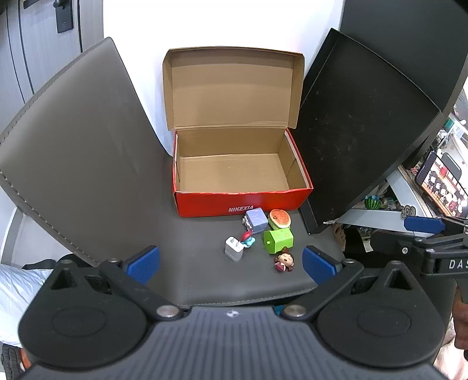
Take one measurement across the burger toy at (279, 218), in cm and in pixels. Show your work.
True size ~ 6.3 cm
Edges: (268, 220), (290, 217)
Apparent size = sqrt((290 - 268)**2 + (220 - 217)**2) = 22 px
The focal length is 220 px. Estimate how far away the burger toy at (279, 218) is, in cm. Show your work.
Depth = focal length * true size / apparent size = 220 * 6.3 / 22 = 63.0 cm
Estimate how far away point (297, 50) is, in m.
0.495
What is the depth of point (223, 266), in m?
0.553
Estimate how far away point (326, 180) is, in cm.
59.3
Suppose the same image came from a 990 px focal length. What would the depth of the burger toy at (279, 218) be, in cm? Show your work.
Depth = focal length * true size / apparent size = 990 * 6.3 / 22 = 283.5 cm
